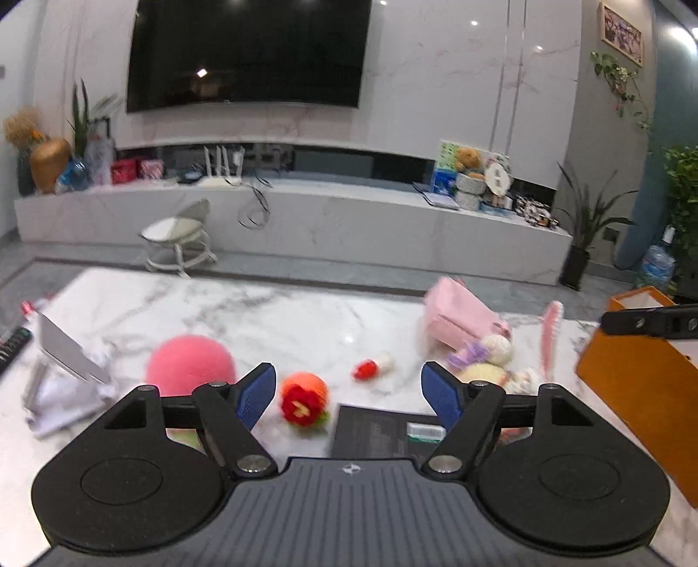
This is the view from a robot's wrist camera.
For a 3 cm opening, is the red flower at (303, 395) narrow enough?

Nope.

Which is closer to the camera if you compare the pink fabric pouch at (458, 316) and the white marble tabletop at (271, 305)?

The pink fabric pouch.

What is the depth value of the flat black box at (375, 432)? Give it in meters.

Around 0.23 m.

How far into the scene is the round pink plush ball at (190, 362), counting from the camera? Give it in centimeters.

Around 22 cm.

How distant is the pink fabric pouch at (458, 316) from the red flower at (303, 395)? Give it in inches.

Around 8 in.

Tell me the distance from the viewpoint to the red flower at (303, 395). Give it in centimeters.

Around 25 cm.

